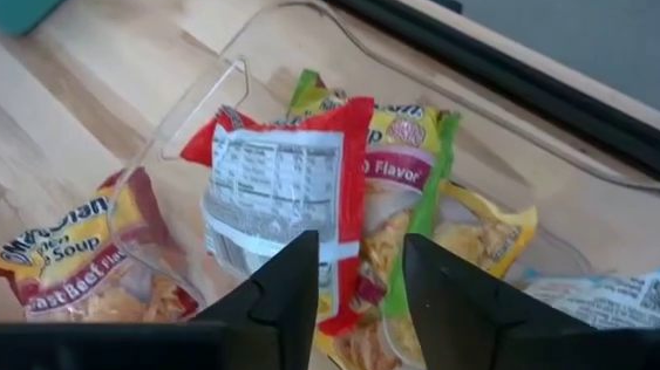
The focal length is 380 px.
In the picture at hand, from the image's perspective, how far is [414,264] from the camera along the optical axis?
0.300ft

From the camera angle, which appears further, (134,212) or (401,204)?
(134,212)

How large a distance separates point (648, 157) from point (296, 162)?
0.742ft

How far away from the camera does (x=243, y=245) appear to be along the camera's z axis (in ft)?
0.64

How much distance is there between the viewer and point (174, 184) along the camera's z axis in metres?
0.32

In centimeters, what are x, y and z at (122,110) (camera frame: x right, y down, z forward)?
(-19.5, -7.0, 35.3)

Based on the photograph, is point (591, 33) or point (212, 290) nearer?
point (212, 290)

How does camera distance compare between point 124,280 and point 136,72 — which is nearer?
point 124,280

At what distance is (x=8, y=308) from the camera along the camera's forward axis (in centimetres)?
31.7

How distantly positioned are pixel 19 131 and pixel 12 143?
0.01 m

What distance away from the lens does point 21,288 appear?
0.28 meters

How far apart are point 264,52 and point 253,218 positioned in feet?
0.68

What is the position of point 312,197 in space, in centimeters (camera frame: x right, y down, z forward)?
(-0.8, 0.6, 17.1)

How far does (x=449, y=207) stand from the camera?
0.22 meters

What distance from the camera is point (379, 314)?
0.20 meters

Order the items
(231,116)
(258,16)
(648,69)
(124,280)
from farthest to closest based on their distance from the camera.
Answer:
(648,69), (258,16), (124,280), (231,116)

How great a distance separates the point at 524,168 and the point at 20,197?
0.43 meters

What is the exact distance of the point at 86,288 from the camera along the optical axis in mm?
251

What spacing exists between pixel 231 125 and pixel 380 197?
0.302ft

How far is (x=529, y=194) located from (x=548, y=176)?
0.060 feet

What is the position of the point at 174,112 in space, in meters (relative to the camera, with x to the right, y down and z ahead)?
(-0.140, -0.065, 0.340)

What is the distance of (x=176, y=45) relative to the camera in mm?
363

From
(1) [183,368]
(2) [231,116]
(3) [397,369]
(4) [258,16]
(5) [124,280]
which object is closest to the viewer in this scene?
(1) [183,368]
